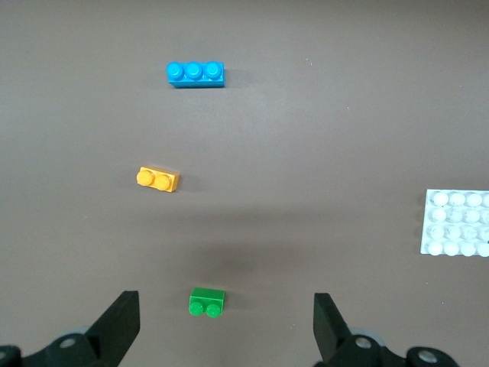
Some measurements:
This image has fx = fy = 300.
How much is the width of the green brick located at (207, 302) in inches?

2.6 in

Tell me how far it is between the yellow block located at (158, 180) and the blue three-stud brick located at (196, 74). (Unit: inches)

Just about 7.4 in.

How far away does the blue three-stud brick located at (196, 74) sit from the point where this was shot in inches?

It's about 19.2 in away.

